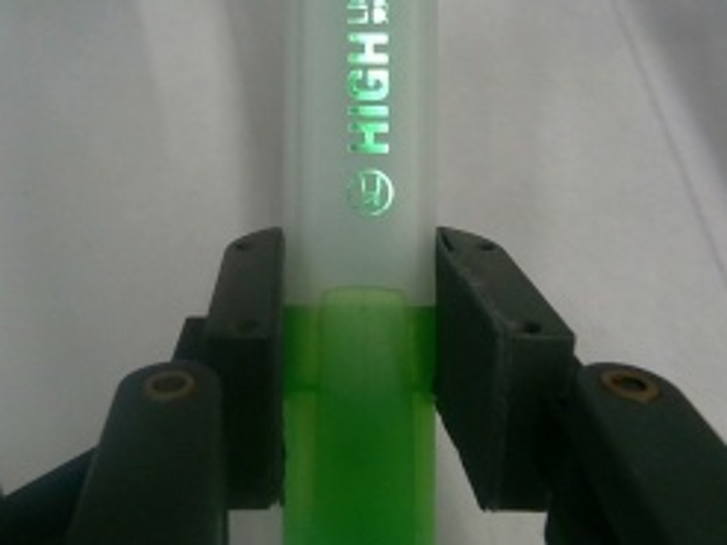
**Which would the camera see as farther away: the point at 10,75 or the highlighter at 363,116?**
the point at 10,75

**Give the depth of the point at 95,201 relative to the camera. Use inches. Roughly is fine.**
5 in

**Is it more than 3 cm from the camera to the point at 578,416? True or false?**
true

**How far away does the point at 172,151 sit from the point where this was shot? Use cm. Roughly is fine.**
14 cm

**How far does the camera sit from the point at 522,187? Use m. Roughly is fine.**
0.14 m

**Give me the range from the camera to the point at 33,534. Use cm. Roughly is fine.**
6 cm

